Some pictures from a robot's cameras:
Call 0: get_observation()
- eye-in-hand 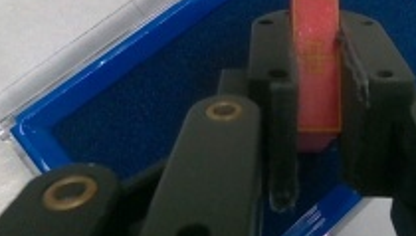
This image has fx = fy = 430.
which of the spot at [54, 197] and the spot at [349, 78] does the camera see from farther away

spot at [349, 78]

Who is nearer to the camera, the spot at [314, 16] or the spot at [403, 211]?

spot at [403, 211]

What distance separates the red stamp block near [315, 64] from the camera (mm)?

104

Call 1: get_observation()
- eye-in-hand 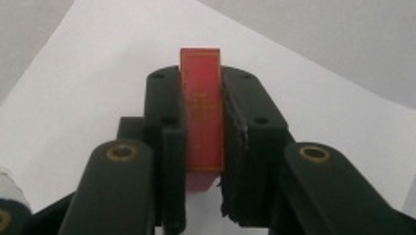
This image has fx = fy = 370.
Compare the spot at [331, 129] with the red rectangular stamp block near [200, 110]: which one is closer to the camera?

red rectangular stamp block near [200, 110]

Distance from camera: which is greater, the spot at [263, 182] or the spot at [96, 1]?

spot at [96, 1]

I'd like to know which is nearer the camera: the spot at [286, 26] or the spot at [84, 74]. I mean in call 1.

spot at [84, 74]

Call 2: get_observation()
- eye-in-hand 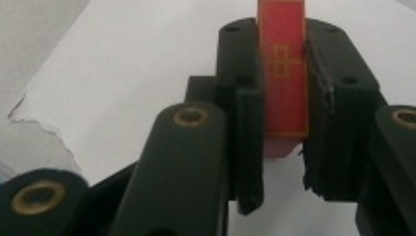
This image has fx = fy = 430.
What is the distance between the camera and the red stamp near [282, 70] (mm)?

105

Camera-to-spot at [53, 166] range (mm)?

130

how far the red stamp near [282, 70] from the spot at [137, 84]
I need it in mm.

50

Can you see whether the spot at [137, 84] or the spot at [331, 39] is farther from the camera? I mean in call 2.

spot at [137, 84]

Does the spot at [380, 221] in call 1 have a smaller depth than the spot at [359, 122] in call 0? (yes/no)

yes

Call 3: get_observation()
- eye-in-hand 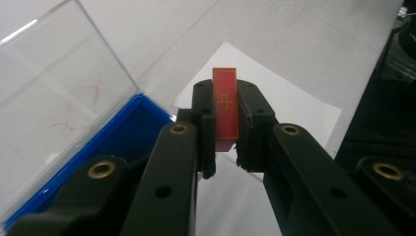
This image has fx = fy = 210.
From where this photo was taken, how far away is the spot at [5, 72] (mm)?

203

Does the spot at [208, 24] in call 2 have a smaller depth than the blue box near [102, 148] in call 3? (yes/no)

yes

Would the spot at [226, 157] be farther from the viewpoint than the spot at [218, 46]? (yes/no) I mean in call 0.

no

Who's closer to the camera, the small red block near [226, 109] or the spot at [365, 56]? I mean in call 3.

small red block near [226, 109]

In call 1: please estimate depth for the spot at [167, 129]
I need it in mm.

86

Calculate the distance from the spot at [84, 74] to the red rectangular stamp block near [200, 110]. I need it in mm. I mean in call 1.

54

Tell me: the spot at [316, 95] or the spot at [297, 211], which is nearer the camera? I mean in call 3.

spot at [297, 211]

